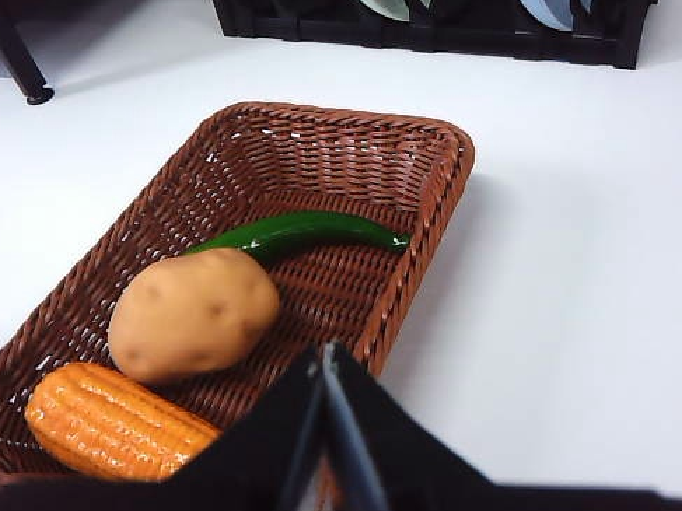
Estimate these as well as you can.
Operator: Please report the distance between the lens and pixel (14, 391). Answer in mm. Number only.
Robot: 321
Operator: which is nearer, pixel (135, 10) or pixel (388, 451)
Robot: pixel (388, 451)
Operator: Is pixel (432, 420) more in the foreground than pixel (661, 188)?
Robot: yes
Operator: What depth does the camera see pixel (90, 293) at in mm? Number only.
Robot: 357
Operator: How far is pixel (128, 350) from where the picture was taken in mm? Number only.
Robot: 316
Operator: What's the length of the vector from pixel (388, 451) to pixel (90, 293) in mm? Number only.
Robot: 308
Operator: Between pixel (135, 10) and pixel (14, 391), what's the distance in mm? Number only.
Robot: 571
